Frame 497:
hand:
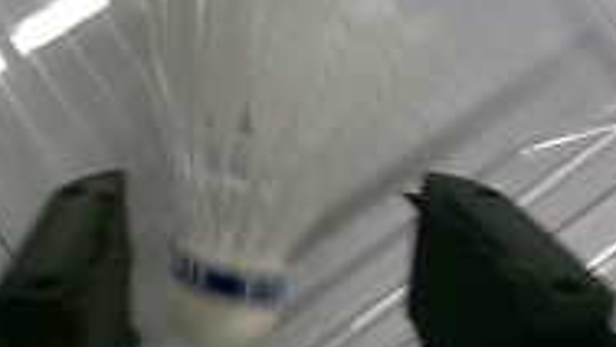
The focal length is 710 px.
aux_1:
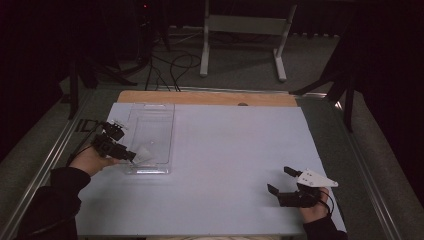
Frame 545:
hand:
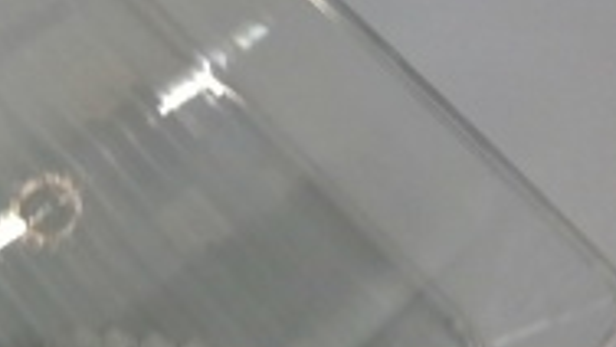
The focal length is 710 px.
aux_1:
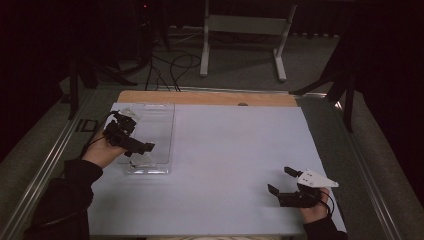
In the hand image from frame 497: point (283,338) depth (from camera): 18.2cm
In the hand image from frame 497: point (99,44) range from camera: 18.0cm
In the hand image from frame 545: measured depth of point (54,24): 24.4cm
